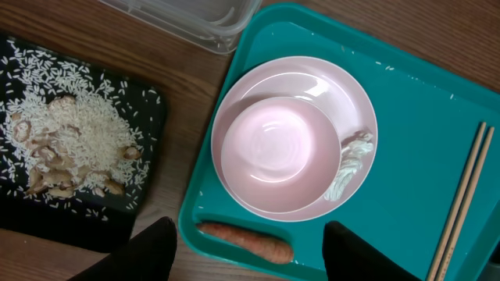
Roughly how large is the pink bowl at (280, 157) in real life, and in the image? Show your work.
Real size ~ 12.7 cm
Edges: (254, 207), (307, 102)
Size in pixels = sqrt((307 - 254)**2 + (207 - 102)**2) = 118 px
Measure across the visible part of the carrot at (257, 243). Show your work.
Real size ~ 11.6 cm
Edges: (204, 222), (292, 257)
Size in pixels = sqrt((292 - 204)**2 + (257 - 222)**2) = 95 px
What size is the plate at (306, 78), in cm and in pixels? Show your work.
Real size ~ 18.5 cm
Edges: (294, 56), (294, 221)
Size in pixels = 221 - 56 = 165 px
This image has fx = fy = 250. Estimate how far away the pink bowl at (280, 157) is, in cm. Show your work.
Distance = focal length * real size / size in pixels = 250 * 12.7 / 118 = 26.9 cm
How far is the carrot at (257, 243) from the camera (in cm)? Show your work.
Distance = focal length * real size / size in pixels = 250 * 11.6 / 95 = 30.5 cm
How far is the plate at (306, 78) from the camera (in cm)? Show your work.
Distance = focal length * real size / size in pixels = 250 * 18.5 / 165 = 28.0 cm
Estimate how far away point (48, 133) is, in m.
0.265
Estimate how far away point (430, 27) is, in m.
0.289
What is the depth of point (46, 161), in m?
0.270
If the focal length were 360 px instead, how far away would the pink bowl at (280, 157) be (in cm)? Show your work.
Distance = focal length * real size / size in pixels = 360 * 12.7 / 118 = 38.7 cm
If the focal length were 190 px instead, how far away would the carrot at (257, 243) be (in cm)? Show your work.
Distance = focal length * real size / size in pixels = 190 * 11.6 / 95 = 23.2 cm
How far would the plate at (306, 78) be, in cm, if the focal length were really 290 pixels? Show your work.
Distance = focal length * real size / size in pixels = 290 * 18.5 / 165 = 32.5 cm
